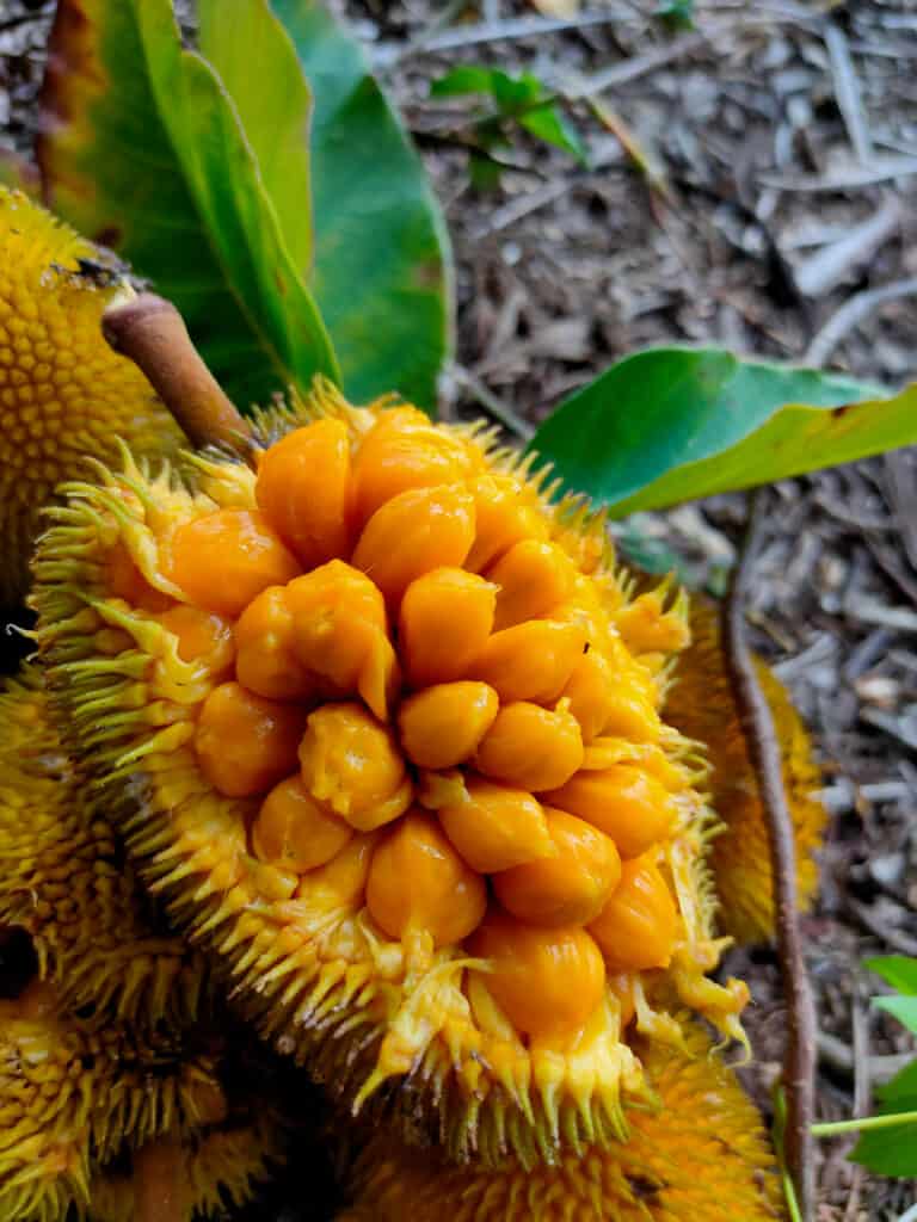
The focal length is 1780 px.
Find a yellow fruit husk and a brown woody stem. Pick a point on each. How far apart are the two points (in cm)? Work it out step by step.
Yellow fruit husk: pixel (333, 930), depth ≈ 27.8 cm
Brown woody stem: pixel (174, 370), depth ≈ 31.5 cm
Difference across the image ≈ 9.7 cm
Depth difference = 31.5 − 27.8 = 3.7 cm
Total distance = √(difference across the image² + depth difference²) = √(9.7² + 3.7²) = 10.4 cm
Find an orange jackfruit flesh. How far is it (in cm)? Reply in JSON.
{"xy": [394, 764], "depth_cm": 28.1}
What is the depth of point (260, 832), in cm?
28.1
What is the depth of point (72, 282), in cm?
33.2
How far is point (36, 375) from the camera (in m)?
0.331
